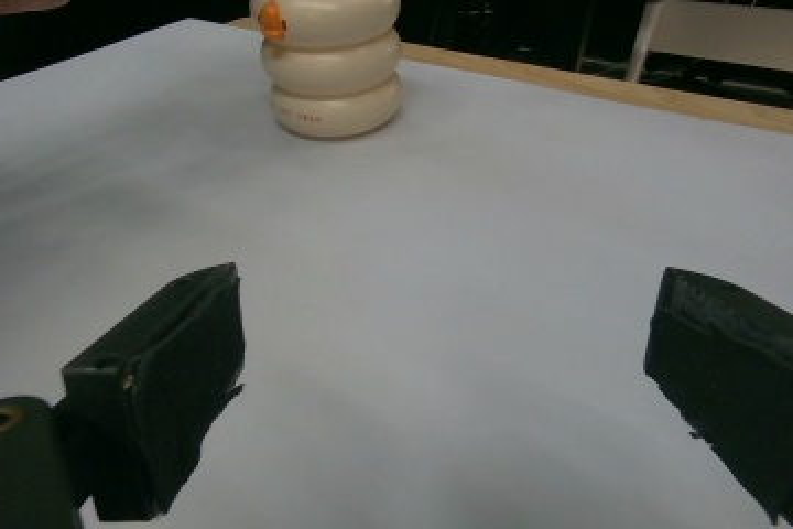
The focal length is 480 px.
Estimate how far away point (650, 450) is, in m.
0.171
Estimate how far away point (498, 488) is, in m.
0.164
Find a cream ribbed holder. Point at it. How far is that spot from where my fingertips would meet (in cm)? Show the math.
Where the fingertips would meet: at (433, 292), depth ≈ 11.2 cm
Cream ribbed holder: at (329, 49), depth ≈ 31.0 cm
Ahead = object depth - fingertip depth = 31.0 - 11.2 = 19.8 cm
Right of the fingertips ≈ -5.2 cm
Down from the fingertips ≈ -14.6 cm
Straight-line distance = √(ahead² + right² + down²) = √(19.8² + (-5.2)² + (-14.6)²) = 25.1 cm
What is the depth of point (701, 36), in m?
1.367
